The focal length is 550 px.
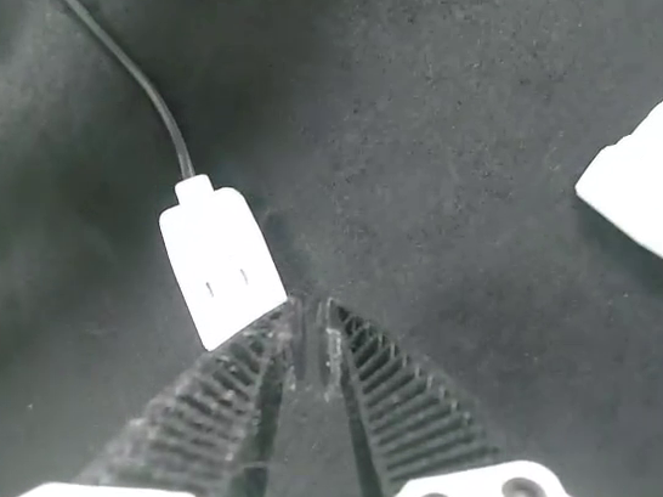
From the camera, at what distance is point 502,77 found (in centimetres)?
19.9

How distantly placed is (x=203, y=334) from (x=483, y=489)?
12.9cm

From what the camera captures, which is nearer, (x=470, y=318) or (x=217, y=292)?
(x=217, y=292)

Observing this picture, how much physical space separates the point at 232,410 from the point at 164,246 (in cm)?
11.9

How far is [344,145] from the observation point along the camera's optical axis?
200 millimetres

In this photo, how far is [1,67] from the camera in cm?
19.2

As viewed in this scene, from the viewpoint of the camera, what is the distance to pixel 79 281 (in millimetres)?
202

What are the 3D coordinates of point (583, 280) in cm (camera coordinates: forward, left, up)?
(20.8, -9.6, -1.2)

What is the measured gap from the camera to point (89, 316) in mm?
203

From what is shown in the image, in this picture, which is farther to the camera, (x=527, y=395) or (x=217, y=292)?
(x=527, y=395)

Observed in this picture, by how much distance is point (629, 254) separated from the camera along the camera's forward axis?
0.208 meters

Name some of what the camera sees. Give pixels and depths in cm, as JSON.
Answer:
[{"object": "white outlet socket", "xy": [220, 264], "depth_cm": 18.3}, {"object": "thin black lead", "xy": [125, 62], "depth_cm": 19.3}]

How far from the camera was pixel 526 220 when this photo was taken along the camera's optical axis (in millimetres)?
205

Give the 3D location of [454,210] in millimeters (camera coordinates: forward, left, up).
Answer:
(204, -46, 14)

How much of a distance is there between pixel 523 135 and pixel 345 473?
5.69 inches

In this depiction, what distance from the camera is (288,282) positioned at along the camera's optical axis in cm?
20.5

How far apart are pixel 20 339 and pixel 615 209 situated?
0.218m
